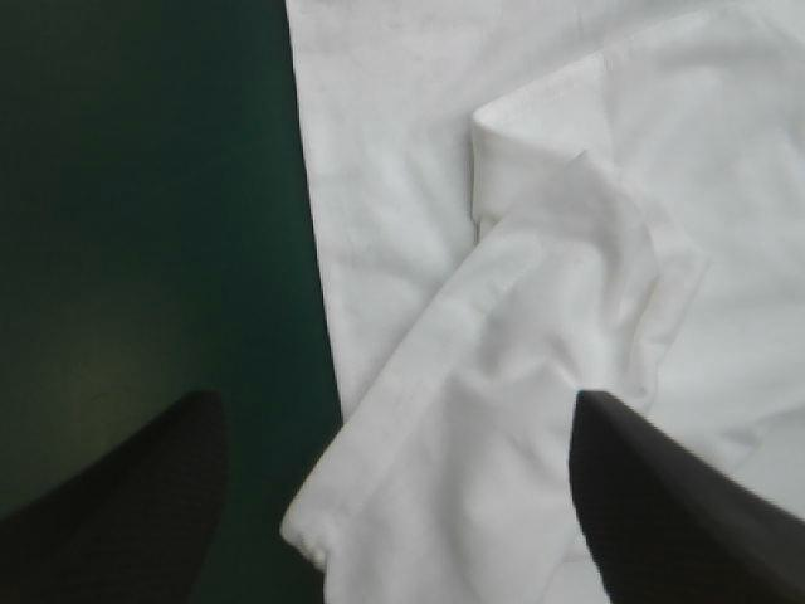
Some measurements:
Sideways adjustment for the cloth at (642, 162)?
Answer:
0.098 m to the right.
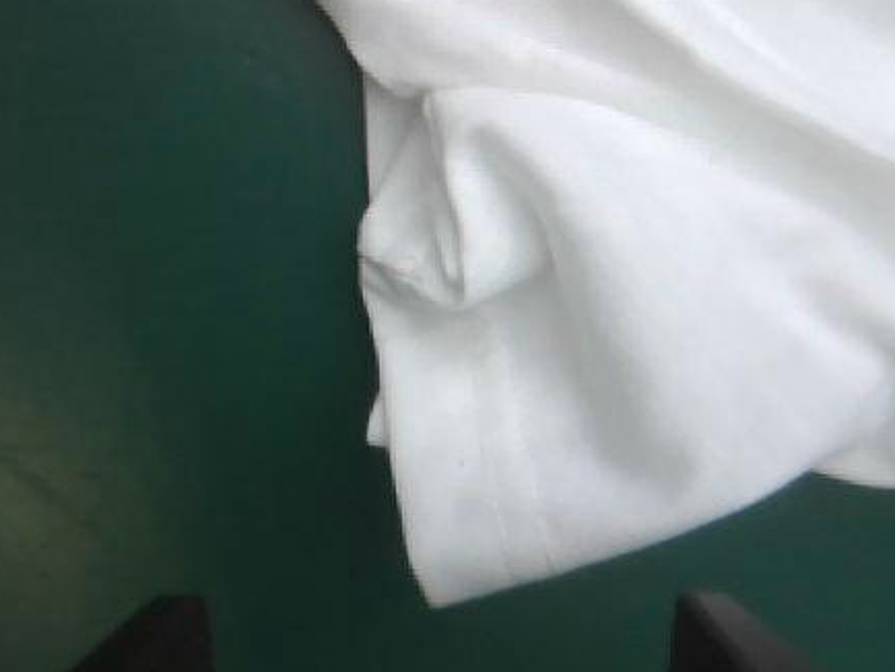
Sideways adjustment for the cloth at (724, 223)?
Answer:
0.051 m to the right.
